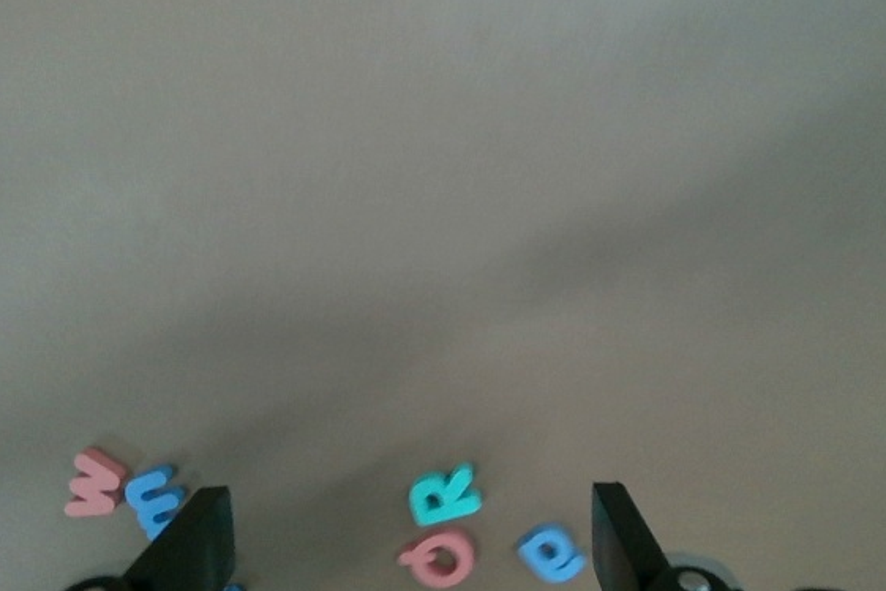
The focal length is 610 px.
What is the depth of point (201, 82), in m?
0.28
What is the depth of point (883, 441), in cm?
32.4
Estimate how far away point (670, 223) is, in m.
0.30
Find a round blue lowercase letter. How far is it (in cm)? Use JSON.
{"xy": [551, 553], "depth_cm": 32.8}
